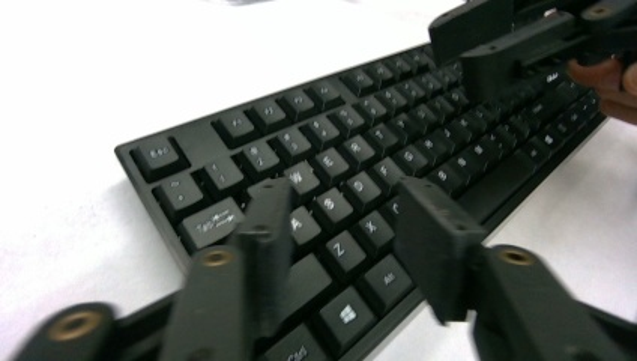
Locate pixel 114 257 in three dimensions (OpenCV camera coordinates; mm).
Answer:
(-83, 31, 132)

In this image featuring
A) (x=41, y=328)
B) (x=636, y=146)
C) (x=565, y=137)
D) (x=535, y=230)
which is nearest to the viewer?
(x=41, y=328)

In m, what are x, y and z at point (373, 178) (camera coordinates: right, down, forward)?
(0.028, -0.001, 0.165)

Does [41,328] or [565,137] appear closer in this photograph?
[41,328]

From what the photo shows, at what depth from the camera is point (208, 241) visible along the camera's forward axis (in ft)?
0.405

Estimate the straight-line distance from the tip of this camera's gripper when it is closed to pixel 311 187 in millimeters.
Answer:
37

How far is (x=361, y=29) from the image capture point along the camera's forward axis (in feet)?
0.918

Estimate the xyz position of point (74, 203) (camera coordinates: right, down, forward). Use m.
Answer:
(-0.106, 0.010, 0.140)

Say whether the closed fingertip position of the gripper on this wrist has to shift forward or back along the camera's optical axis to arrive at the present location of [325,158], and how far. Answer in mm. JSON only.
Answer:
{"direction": "forward", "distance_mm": 46}

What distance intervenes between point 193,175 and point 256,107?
4.9 cm

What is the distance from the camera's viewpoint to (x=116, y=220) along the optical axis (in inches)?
5.54

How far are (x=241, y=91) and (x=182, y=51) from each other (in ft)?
0.163

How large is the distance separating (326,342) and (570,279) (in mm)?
151

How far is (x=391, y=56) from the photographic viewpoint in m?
0.229

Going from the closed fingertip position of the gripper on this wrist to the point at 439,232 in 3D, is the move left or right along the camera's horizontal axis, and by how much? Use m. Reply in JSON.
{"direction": "right", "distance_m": 0.019}

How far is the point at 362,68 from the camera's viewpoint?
0.213 metres

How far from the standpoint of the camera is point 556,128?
0.228m

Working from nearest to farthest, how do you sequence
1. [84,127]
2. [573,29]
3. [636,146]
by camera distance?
[573,29]
[84,127]
[636,146]

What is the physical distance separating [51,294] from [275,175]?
0.316 ft

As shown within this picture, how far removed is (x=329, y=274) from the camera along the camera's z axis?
0.132 meters

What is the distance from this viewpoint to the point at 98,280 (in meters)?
0.126

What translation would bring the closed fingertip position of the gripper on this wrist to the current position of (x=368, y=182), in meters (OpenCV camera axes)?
(0.015, -0.006, 0.045)

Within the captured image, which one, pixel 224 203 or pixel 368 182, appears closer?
pixel 224 203

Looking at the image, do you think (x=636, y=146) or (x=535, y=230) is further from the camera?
(x=636, y=146)

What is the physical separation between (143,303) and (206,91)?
0.406ft

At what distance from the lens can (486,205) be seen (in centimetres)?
17.3

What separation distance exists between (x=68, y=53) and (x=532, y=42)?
0.237 m
